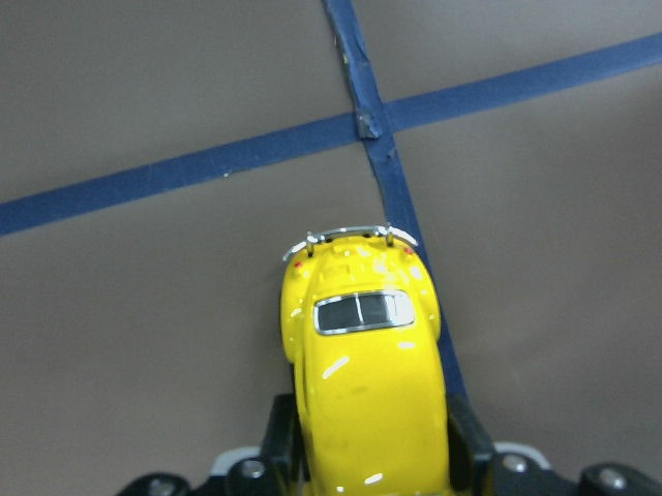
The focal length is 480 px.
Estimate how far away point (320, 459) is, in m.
0.123
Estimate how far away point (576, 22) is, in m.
0.166
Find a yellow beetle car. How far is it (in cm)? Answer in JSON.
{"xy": [359, 305], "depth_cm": 13.0}
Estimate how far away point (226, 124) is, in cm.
15.9
